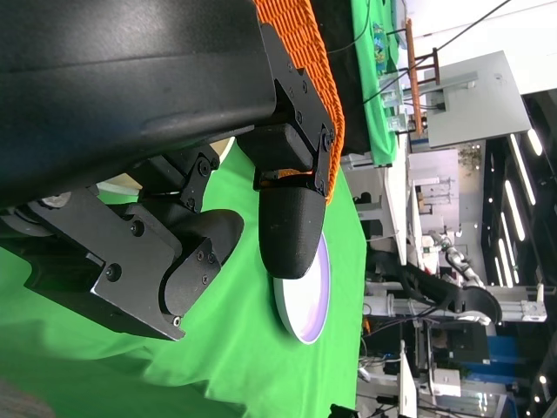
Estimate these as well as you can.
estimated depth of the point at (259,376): 0.428 m
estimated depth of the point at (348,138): 1.114 m
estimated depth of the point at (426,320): 3.026 m
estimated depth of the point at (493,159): 4.863 m
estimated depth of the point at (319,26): 0.856 m
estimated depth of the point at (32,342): 0.197 m
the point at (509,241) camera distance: 4.778 m
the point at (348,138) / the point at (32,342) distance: 1.031 m
